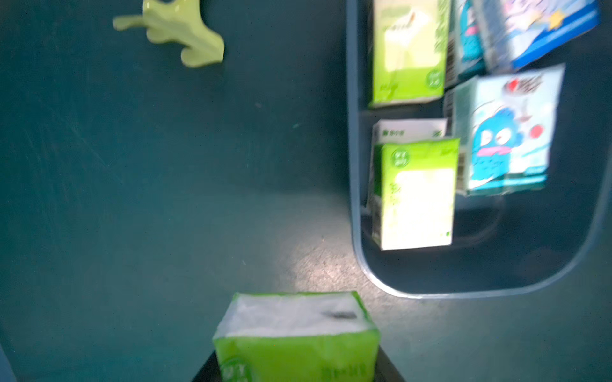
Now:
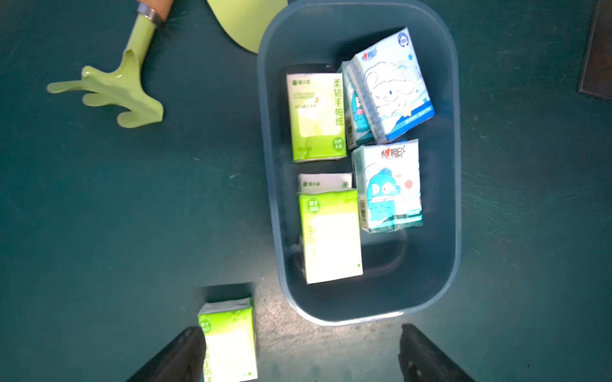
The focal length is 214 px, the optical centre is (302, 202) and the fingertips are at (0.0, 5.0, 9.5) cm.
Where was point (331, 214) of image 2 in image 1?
[421, 170]
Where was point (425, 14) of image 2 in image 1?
out of view
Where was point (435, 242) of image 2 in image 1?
[554, 213]
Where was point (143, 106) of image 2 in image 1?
[203, 43]
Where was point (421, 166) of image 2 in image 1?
[561, 105]
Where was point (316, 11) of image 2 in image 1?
out of view
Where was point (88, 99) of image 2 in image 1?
[151, 33]
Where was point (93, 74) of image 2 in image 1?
[153, 6]
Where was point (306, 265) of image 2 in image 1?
[382, 229]
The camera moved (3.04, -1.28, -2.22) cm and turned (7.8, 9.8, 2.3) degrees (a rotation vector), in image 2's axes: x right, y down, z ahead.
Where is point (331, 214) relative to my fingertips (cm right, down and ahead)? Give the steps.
Same point in image 1: (421, 170)
Lens distortion: small
Without the rotation = (421, 170) rotated by (-7.8, -9.8, -2.3) degrees = (375, 197)
Shift in x = 375 - 331 = 44 px
Pixels from centre = 375 - 302 = 73 px
Depth = (focal length * move right - pixels from centre * move ahead) / shift = (214 * 3.04 - 73 * (-2.22)) / 44 = (650.56 - (-162.06)) / 44 = 812.62 / 44 = 18.5 cm
Right of the camera = (x - centre x) * depth / focal length = (331 - 302) * 18.5 / 214 = 2.5 cm
Down from the camera = (y - centre y) * depth / focal length = (214 - 202) * 18.5 / 214 = 1.0 cm
Offset = (right, down, depth) - fingertips = (2.5, 1.0, 18.5) - (0.0, 5.0, 9.5) = (2.5, -4.0, 9.0) cm
Between the fingers? no
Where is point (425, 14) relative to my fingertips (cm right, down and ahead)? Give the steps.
Same point in image 1: out of view, so can't triangulate
Estimated depth ≈ 17.2 cm
Right of the camera ≈ 9.9 cm
Down from the camera ≈ -14.2 cm
Offset = (right, down, depth) - fingertips = (9.9, -14.2, 17.2) - (0.0, 5.0, 9.5) = (9.9, -19.2, 7.7) cm
Between the fingers? no
